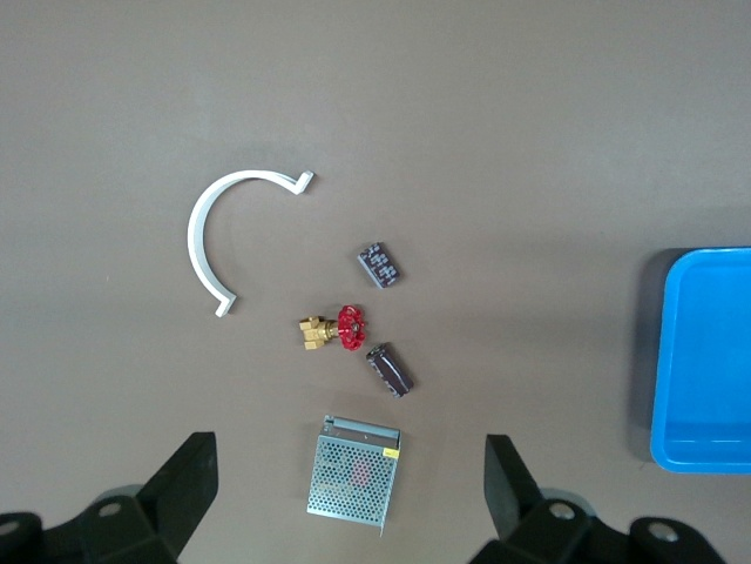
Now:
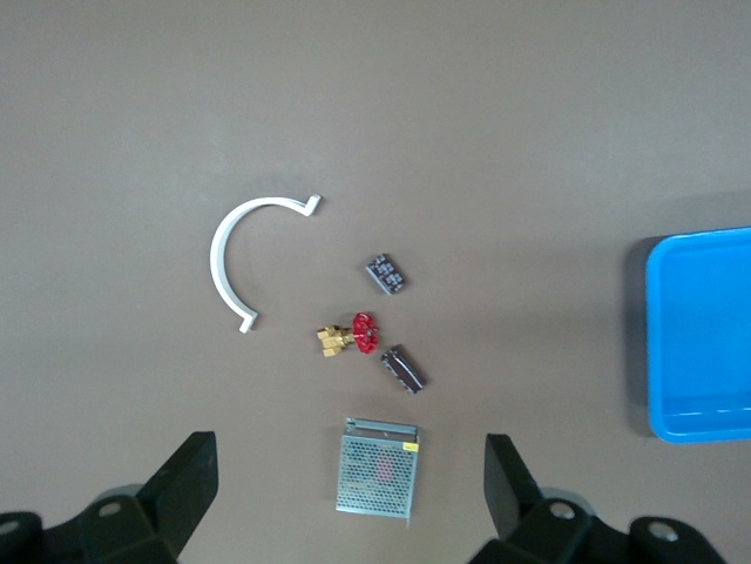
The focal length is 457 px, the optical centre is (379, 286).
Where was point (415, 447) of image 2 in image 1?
[396, 453]
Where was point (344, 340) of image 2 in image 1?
[328, 333]
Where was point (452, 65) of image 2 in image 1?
[472, 36]
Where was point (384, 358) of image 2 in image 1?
[370, 357]
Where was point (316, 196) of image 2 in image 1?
[308, 173]
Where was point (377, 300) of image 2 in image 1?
[367, 292]
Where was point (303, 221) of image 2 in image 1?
[292, 199]
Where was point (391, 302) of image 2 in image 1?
[382, 296]
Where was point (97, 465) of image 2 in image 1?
[56, 444]
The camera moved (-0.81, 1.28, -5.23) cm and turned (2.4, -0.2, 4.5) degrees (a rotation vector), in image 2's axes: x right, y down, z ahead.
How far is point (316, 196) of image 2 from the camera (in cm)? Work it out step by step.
Same point in image 1: (308, 173)
Lens distortion: small
With the camera's turn undone = (308, 173) rotated by (-2.4, 0.2, -4.5) degrees = (302, 199)
Shift in x = 302 − 316 = -14 px
Pixels from centre = 302 − 379 = -77 px
Depth = (focal length × move right − pixels from centre × move ahead) ÷ shift = (457 × (-0.81) − (-77) × (-5.23)) ÷ (-14) = (-370.17 − 402.71) ÷ (-14) = -772.88 ÷ (-14) = 55.2 cm
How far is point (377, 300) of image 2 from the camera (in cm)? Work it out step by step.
Same point in image 1: (367, 292)
Lens distortion: small
With the camera's turn undone = (367, 292) rotated by (-2.4, 0.2, -4.5) degrees = (370, 312)
Shift in y = 312 − 300 = 12 px
Pixels from centre = 312 − 286 = 26 px
Depth = (focal length × move down − pixels from centre × move ahead) ÷ shift = (457 × 1.28 − 26 × (-5.23)) ÷ 12 = (584.96 − (-135.98)) ÷ 12 = 720.94 ÷ 12 = 60.1 cm
